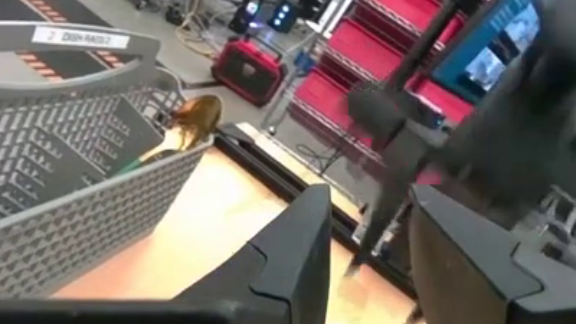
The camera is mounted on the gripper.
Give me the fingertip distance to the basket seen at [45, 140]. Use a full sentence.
The distance separating the basket seen at [45, 140] from the fingertips is 355 millimeters.

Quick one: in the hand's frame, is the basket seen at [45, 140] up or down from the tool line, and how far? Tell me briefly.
It's 83 millimeters down.

